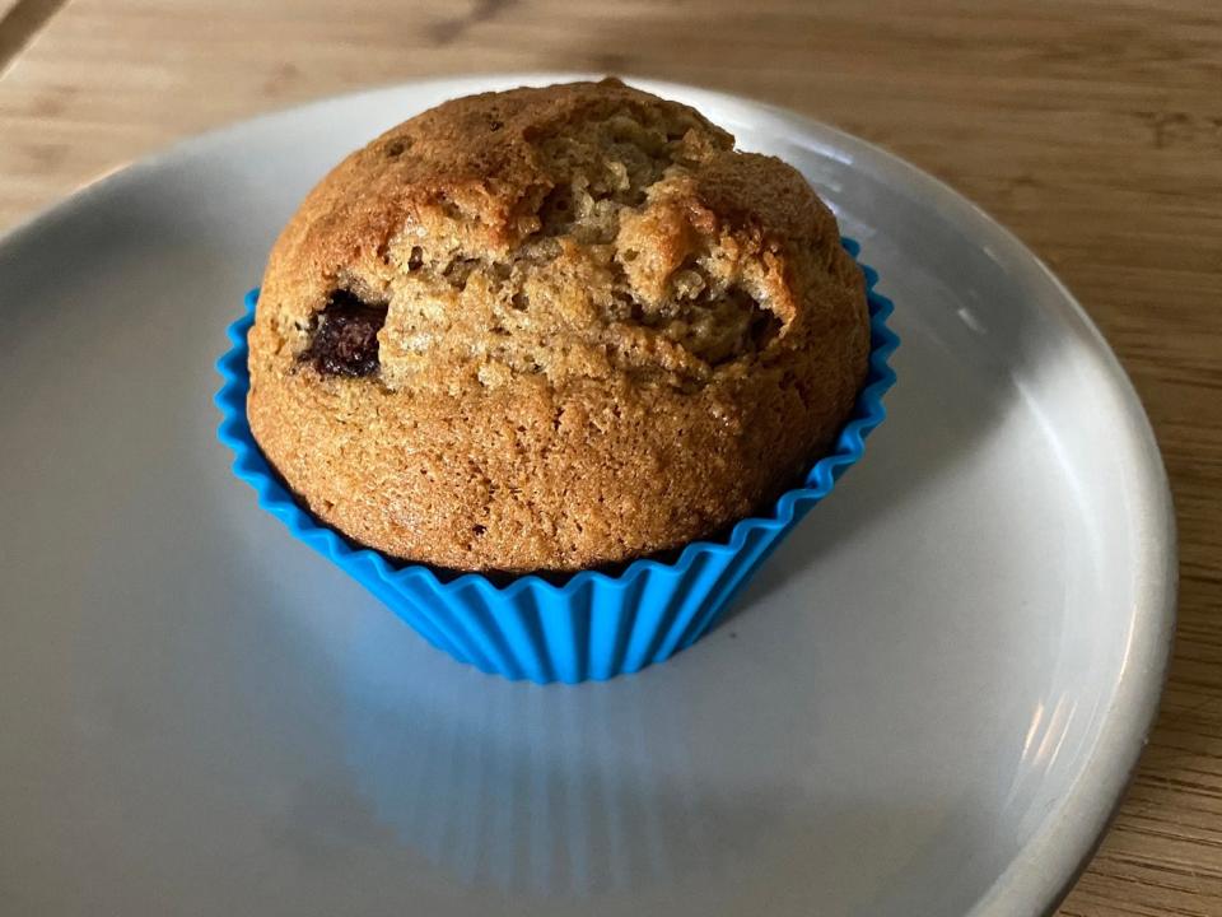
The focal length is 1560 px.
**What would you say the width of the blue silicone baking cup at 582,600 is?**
About 58 millimetres

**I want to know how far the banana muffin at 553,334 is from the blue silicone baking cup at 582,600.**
About 27 millimetres

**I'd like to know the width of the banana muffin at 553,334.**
About 61 millimetres

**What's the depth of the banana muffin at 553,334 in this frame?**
About 151 millimetres

